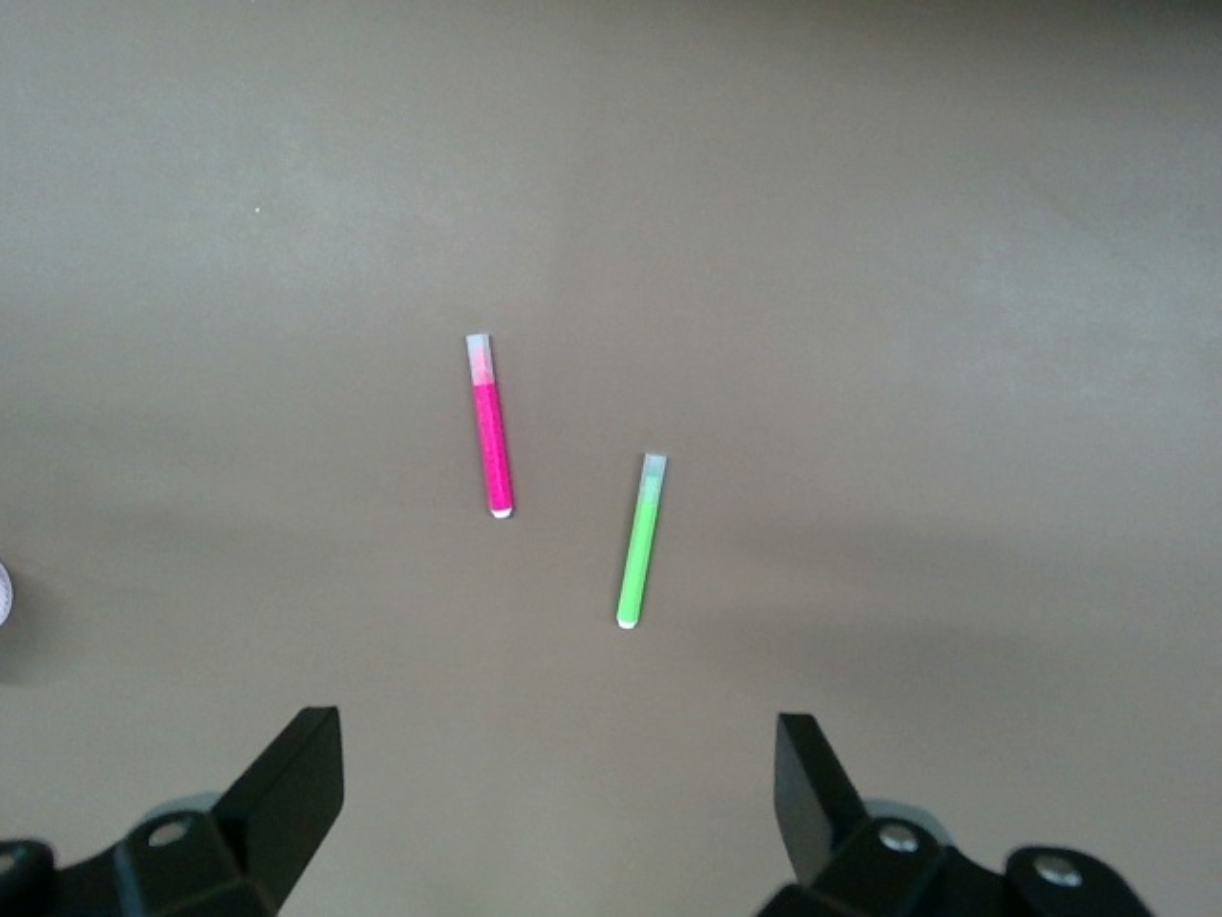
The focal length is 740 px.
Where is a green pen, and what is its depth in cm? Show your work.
Location: (655, 463)
Opposite edges: (626, 628), (656, 455)
Size in the image = sqrt((656 - 626)^2 + (628 - 455)^2) = 176 px
Actual size ≈ 13.3 cm
Depth = focal length * actual size / size in the image = 740 * 13.3 / 176 = 55.9 cm
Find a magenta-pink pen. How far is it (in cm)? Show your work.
Location: (499, 486)
Opposite edges: (477, 334), (503, 515)
Size in the image = sqrt((503 - 477)^2 + (515 - 334)^2) = 183 px
Actual size ≈ 13.1 cm
Depth = focal length * actual size / size in the image = 740 * 13.1 / 183 = 53.0 cm
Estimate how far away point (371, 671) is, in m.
0.57
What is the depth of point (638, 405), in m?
0.54
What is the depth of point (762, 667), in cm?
56.7
